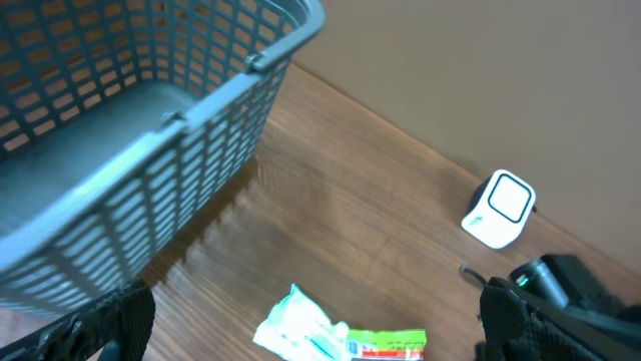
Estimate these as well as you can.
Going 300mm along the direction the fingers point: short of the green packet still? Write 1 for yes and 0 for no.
0
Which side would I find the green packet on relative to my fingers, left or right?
right
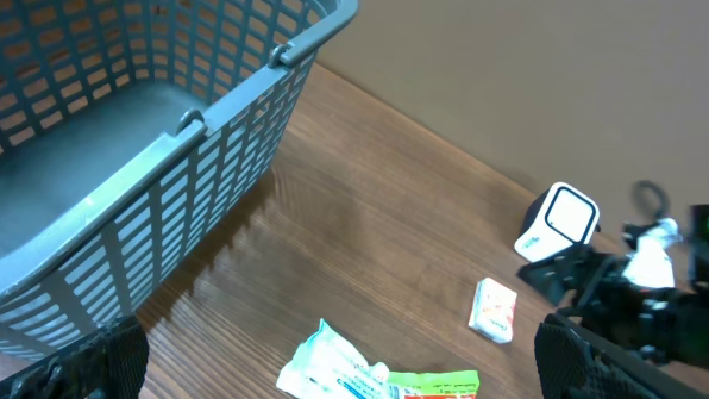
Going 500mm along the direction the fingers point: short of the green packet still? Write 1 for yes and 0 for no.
0
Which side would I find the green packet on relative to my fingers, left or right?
right
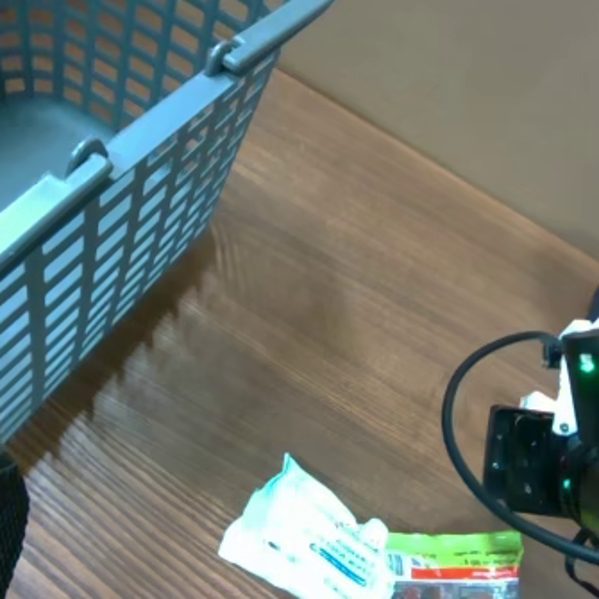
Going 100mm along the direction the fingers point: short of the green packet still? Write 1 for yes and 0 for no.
1
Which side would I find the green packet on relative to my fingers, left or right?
right
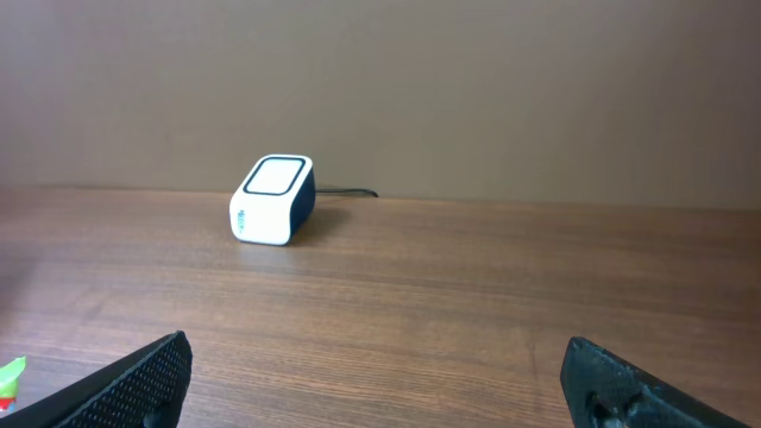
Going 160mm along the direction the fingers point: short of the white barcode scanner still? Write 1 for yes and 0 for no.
1
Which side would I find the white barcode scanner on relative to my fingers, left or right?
left
